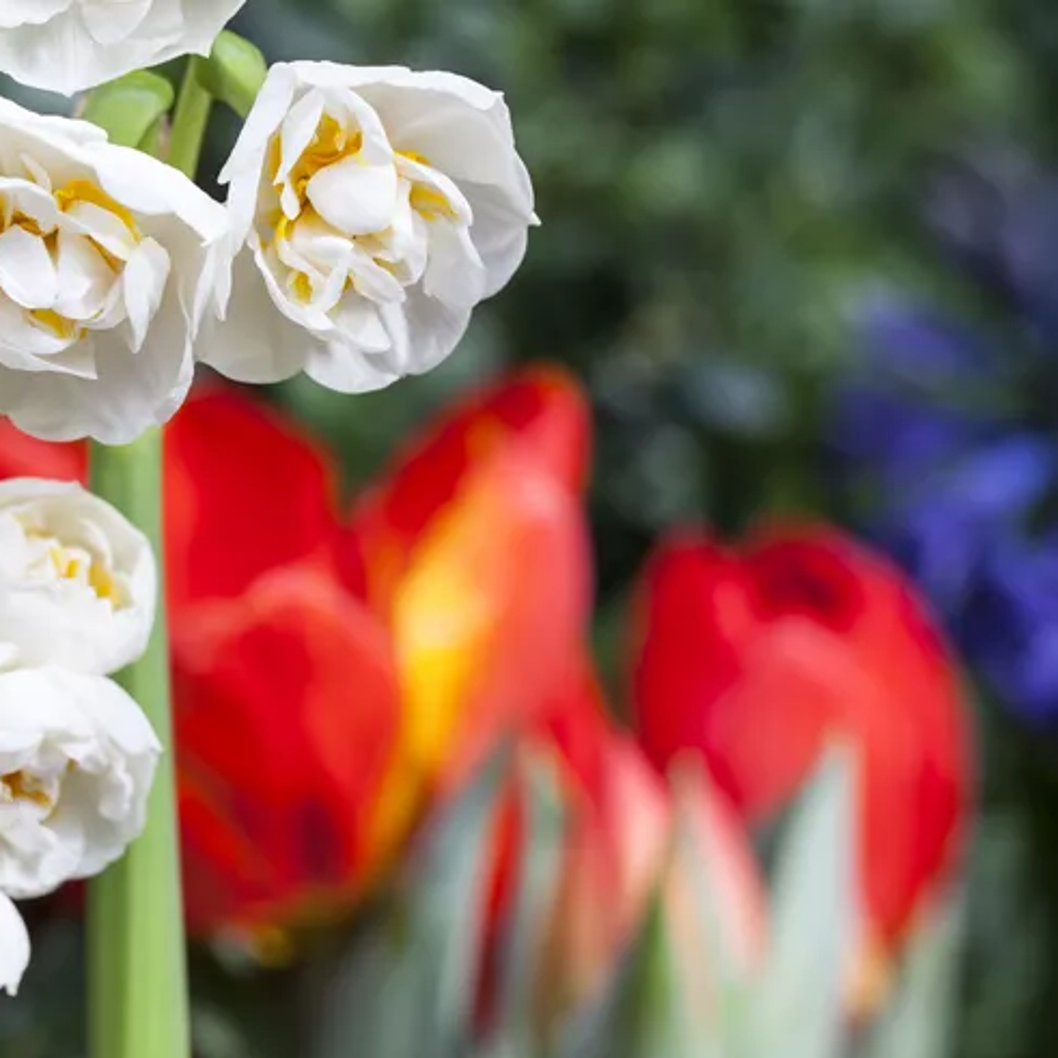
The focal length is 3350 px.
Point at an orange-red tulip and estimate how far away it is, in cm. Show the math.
Pixel: (809, 690)
Endpoints: (675, 544), (955, 858)
Apparent span = √((955 − 675)² + (858 − 544)²) = 421 px
Physical span ≈ 7.4 cm
Depth = focal length × physical span / apparent span = 3350 × 7.4 / 421 = 58.9 cm
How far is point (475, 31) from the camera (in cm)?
67.0
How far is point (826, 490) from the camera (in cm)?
74.5
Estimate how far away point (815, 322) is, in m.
0.73
